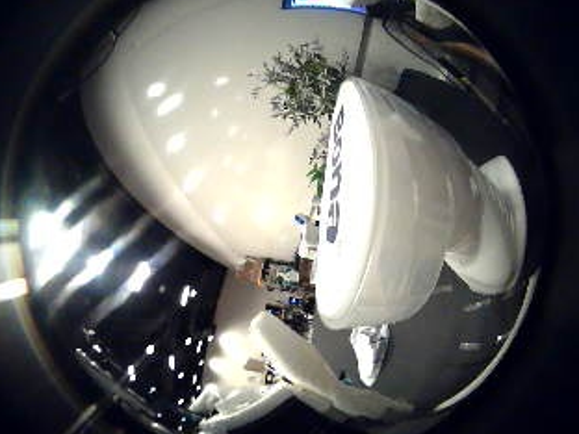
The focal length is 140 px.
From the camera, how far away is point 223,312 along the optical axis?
4.443 m

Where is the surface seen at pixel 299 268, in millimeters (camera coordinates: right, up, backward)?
(121, -614, -1628)

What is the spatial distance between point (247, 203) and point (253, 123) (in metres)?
0.701

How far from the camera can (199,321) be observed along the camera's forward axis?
11.425 feet

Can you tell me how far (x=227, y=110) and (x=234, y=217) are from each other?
108.1 centimetres

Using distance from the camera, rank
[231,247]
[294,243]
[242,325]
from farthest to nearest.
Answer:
[242,325] → [231,247] → [294,243]

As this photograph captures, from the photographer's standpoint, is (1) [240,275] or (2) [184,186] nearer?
(2) [184,186]

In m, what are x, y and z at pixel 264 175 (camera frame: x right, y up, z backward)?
(-0.170, 0.282, -0.914)

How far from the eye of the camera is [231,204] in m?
1.259

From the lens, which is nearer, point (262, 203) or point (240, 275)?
point (262, 203)

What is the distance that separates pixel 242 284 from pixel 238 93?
588.1cm

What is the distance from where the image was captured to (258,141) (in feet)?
2.337

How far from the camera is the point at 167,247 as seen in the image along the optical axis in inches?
111.90

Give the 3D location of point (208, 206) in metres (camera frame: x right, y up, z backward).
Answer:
(-0.859, 0.103, -1.362)

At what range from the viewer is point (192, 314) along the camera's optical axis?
3.254 meters

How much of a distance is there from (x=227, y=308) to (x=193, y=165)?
5.594 metres

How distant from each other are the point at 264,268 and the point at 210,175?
192.9 centimetres

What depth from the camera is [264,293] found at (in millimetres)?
4884

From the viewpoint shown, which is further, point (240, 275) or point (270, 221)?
point (240, 275)

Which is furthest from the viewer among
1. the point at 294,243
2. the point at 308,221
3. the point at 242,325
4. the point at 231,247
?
the point at 242,325

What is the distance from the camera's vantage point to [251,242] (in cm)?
196.3

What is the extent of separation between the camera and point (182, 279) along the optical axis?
319.7 cm

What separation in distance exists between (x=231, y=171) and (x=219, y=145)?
0.693 feet
